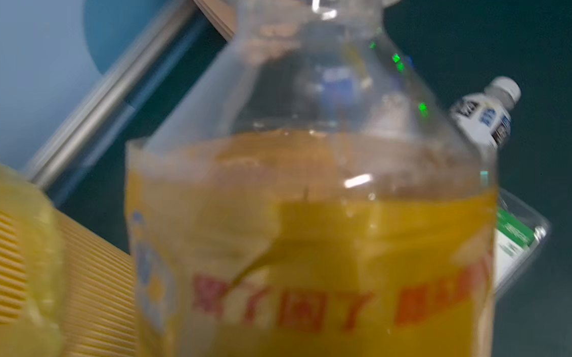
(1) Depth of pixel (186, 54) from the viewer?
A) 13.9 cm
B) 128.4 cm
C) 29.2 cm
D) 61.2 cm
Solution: D) 61.2 cm
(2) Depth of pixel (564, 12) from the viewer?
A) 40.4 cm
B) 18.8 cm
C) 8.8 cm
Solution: A) 40.4 cm
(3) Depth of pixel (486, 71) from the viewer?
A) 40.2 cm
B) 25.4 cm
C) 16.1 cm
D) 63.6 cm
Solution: A) 40.2 cm
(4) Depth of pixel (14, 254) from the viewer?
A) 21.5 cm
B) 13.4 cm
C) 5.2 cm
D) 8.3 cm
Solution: A) 21.5 cm
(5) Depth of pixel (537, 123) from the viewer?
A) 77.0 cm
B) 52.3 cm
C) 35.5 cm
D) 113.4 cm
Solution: C) 35.5 cm
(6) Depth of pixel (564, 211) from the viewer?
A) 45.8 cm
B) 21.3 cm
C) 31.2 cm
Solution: C) 31.2 cm
